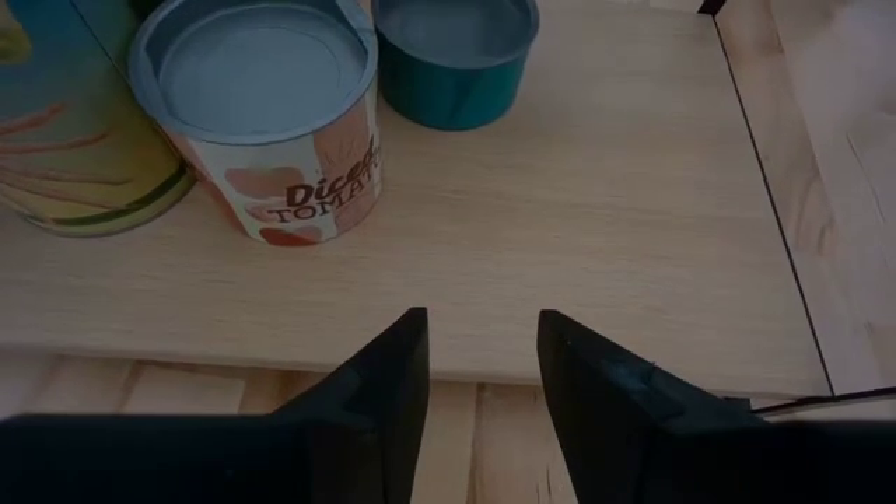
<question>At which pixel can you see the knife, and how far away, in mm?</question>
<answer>No knife in view, so I can't say.</answer>
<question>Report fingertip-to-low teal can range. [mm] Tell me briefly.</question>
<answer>My estimate: 116 millimetres.</answer>
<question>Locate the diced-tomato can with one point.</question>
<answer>(268, 112)</answer>
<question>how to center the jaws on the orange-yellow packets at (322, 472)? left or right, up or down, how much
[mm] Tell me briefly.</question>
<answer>I can't see the orange-yellow packets here.</answer>
